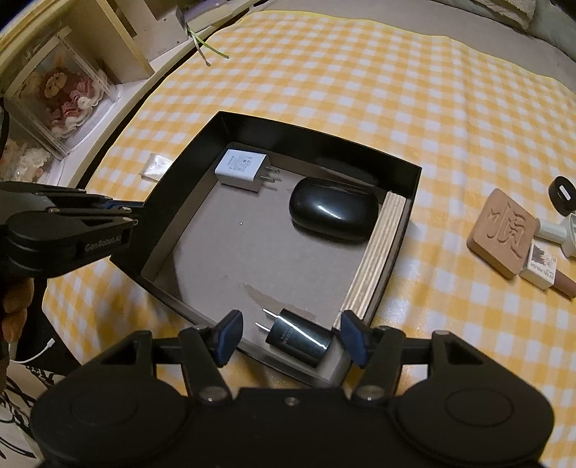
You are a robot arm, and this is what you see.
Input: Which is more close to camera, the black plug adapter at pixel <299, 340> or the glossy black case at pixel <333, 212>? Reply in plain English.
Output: The closer one is the black plug adapter.
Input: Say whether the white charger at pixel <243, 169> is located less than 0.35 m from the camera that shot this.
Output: Yes
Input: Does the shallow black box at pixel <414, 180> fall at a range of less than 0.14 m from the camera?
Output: No
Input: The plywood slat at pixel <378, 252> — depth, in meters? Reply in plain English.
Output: About 0.201 m.
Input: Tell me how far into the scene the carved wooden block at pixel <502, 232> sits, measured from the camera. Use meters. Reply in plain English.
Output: 0.202 m.
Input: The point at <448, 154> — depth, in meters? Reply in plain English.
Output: It's 0.264 m away.
